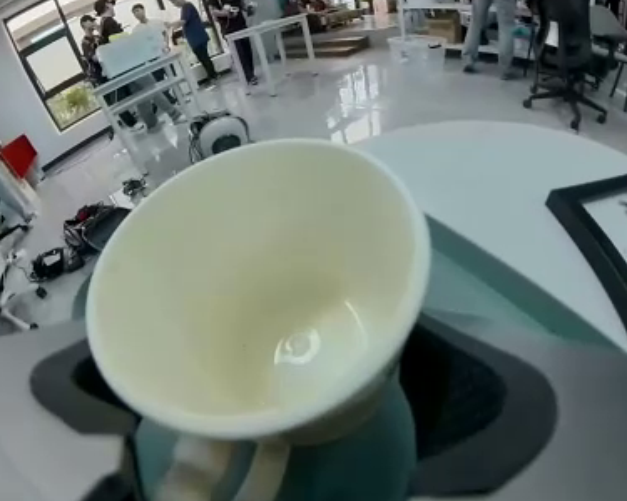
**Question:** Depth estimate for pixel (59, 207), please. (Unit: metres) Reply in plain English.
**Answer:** Close to 1.6 m.

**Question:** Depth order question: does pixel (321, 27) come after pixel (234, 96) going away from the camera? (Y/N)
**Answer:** Y.

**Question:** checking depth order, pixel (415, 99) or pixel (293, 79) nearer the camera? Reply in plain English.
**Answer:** Should be pixel (415, 99).

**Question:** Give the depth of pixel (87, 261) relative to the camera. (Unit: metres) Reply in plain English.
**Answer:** Roughly 1.1 m from the viewpoint.

